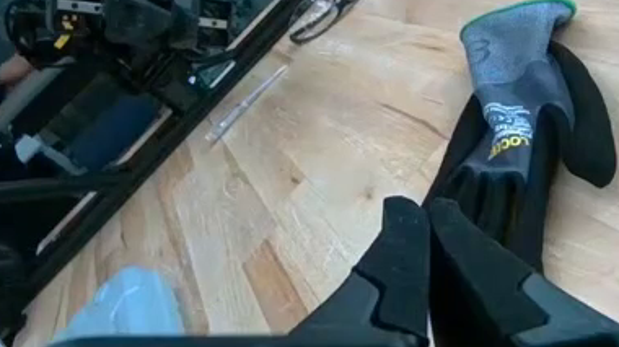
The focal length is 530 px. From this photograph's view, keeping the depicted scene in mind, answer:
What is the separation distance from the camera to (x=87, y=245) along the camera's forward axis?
749mm

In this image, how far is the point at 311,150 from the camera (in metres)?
0.479

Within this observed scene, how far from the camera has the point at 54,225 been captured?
890 mm

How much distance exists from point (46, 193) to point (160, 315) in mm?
394

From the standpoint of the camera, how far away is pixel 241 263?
0.444 meters

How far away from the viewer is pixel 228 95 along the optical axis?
2.420 ft

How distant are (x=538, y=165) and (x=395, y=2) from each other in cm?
34.6

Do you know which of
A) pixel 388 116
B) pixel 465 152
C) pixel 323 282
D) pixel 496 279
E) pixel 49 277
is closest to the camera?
pixel 496 279

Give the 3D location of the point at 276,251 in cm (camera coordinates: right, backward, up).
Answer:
(-2.4, -41.9, -6.0)

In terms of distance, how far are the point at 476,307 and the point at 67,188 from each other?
0.750m

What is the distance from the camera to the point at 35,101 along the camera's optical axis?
1.074 m

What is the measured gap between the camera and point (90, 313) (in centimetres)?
46.1

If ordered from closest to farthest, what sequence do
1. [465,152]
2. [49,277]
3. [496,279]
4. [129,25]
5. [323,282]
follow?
[496,279] → [465,152] → [323,282] → [129,25] → [49,277]

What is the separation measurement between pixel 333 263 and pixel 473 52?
0.561ft

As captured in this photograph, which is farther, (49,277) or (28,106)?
(28,106)

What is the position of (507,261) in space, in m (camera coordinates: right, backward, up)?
(0.029, -0.074, -0.013)

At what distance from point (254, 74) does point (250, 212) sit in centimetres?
28.8

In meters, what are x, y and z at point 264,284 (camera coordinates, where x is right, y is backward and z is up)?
(-0.031, -0.404, -0.081)

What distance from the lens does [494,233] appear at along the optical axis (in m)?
0.254

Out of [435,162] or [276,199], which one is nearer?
[435,162]

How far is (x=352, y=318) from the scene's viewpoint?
0.062 metres

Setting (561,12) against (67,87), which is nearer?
(561,12)

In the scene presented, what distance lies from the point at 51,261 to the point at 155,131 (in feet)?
0.724
